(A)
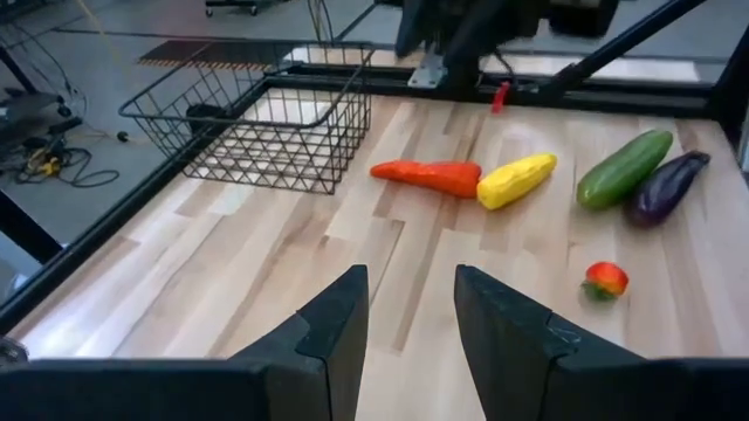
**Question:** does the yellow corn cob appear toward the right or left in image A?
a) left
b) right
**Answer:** b) right

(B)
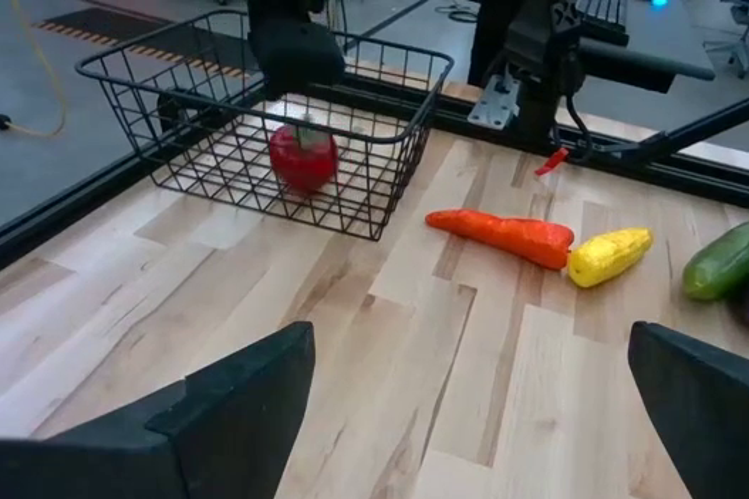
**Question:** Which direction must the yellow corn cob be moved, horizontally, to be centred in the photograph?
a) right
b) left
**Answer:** b) left

